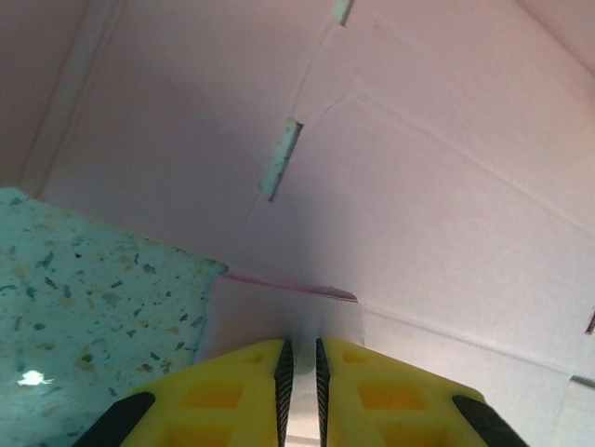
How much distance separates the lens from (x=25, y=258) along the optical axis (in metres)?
0.072

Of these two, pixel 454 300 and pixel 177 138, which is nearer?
pixel 177 138

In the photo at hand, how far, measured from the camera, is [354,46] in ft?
0.293

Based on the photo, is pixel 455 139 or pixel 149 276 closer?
pixel 149 276

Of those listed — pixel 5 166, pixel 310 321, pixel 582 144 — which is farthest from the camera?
pixel 582 144

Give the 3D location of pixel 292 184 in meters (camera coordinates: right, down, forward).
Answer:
(-0.001, -0.009, 0.089)

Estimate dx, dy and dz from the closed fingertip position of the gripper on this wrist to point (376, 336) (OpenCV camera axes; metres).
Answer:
(0.023, 0.000, 0.015)

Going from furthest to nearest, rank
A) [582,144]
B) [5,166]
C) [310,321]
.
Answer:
1. [582,144]
2. [310,321]
3. [5,166]

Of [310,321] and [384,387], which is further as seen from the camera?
[310,321]

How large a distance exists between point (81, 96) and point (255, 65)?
36mm

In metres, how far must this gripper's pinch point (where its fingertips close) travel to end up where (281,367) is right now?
0.019

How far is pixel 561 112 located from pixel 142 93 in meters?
0.129

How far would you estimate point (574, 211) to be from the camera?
0.131 metres

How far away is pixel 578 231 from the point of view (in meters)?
0.133

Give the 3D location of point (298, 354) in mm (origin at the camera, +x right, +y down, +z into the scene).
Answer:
(0, 36, 99)

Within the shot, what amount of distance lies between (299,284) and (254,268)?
14 millimetres

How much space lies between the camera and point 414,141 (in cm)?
10.0

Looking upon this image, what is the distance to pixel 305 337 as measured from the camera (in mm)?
99

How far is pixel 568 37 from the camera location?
0.376 ft

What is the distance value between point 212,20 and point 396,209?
0.065 metres

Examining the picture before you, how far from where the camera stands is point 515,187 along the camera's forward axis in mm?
118

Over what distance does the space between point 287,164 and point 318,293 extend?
0.036 metres

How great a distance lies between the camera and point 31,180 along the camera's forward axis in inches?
2.75

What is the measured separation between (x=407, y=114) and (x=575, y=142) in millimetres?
73

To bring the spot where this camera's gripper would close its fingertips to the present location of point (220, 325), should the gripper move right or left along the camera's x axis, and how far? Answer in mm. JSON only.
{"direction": "left", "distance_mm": 20}

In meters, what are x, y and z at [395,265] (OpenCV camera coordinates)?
(0.029, 0.012, 0.105)

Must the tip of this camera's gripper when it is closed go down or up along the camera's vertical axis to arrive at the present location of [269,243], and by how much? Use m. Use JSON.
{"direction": "up", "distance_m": 0.029}
